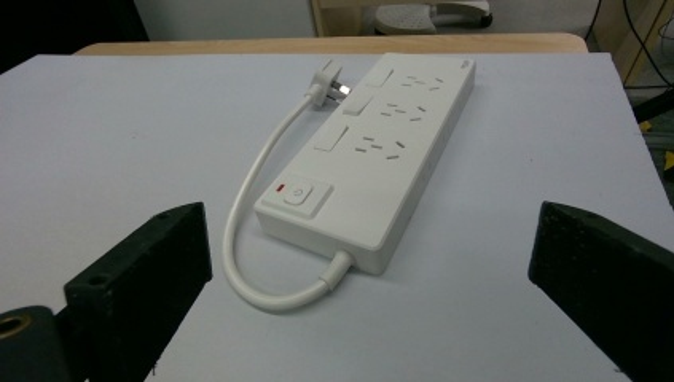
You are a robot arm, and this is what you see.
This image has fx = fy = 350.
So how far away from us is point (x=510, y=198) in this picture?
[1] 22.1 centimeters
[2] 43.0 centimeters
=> 1
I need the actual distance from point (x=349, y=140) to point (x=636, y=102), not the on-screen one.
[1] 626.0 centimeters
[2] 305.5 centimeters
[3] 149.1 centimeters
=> 3
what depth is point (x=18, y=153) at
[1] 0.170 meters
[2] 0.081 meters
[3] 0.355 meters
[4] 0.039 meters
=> 3
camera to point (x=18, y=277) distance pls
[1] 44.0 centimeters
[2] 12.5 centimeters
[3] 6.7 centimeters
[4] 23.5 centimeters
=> 4
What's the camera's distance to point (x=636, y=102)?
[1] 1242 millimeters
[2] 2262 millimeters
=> 1
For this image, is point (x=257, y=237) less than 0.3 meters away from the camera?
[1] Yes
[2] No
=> 1
